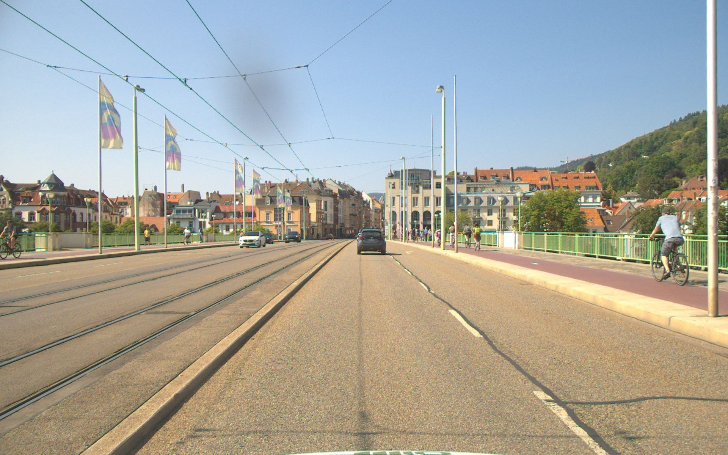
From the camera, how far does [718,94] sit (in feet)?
31.9

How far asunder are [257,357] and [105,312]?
4456 millimetres

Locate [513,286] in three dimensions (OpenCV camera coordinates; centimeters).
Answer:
(385, 160, 1645)

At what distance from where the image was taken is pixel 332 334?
871cm

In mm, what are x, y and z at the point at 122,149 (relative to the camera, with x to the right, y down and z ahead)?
(-14622, -4175, 36162)

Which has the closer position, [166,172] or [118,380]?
[118,380]

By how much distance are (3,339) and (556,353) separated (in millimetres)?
6900

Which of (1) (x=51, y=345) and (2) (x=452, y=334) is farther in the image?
(2) (x=452, y=334)

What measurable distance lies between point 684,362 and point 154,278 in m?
14.4

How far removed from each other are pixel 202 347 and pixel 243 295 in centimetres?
575

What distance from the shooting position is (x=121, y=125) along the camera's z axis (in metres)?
36.3

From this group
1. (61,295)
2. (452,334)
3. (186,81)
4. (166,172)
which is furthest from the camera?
(166,172)

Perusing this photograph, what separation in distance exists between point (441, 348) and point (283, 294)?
5.80 meters

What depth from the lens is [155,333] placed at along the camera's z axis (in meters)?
8.27

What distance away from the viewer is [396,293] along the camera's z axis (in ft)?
47.0

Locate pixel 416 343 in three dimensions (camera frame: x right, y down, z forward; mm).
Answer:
(618, 1502, 8056)

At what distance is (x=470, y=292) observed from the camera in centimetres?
1476

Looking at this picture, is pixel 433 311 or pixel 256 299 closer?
pixel 433 311

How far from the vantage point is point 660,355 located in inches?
298

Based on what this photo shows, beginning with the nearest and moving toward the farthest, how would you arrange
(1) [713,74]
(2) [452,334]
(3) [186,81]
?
(2) [452,334]
(1) [713,74]
(3) [186,81]

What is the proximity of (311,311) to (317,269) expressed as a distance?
10295 millimetres

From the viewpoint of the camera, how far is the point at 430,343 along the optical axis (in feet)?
26.6

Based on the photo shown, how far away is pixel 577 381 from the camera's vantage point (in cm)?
626
